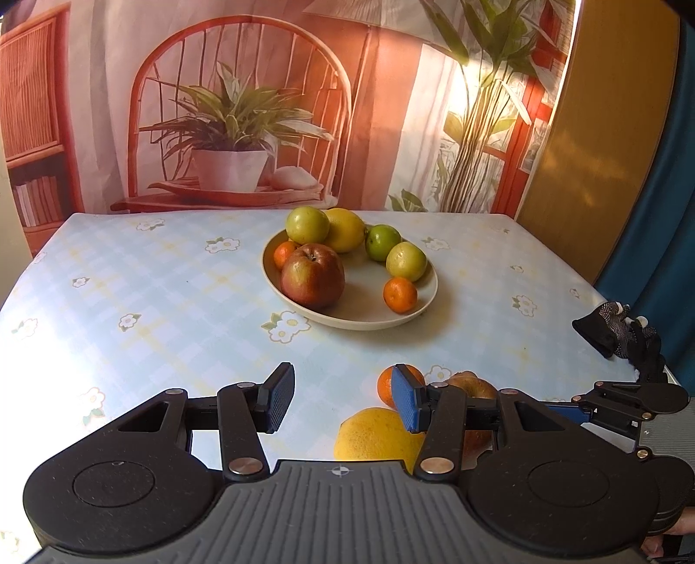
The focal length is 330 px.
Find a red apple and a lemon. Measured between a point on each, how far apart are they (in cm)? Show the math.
Red apple: pixel (312, 279), depth: about 28.6 cm
Lemon: pixel (346, 231), depth: about 37.5 cm
Difference across the image: about 6.7 cm
Depth difference = 37.5 - 28.6 = 8.9 cm
Total distance = sqrt(difference across the image^2 + depth difference^2) = sqrt(6.7^2 + 8.9^2) = 11.1 cm
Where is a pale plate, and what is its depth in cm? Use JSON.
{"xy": [360, 308], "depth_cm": 33.4}
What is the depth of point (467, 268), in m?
0.437
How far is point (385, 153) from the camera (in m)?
0.600
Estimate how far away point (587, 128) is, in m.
0.548
